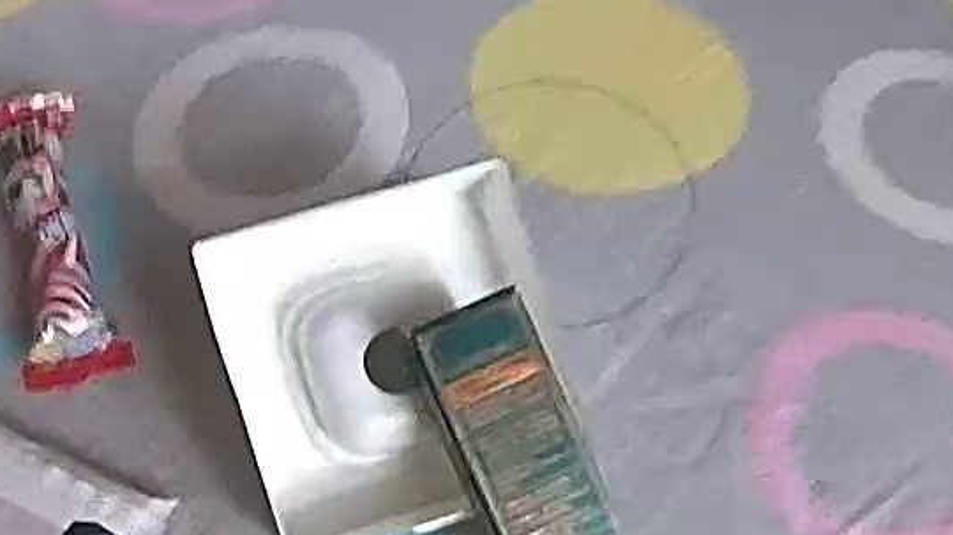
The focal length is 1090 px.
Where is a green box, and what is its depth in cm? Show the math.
Location: (549, 493)
Edges: (486, 523), (597, 472)
Size in the image = √((597 − 486)² + (523 − 472)²) = 122 px
True size ≈ 3.5 cm
Distance from the camera = focal length × true size ÷ size in the image = 1090 × 3.5 ÷ 122 = 31.3 cm
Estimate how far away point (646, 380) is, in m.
0.37
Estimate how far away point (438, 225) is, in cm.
32.6
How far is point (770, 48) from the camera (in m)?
0.47
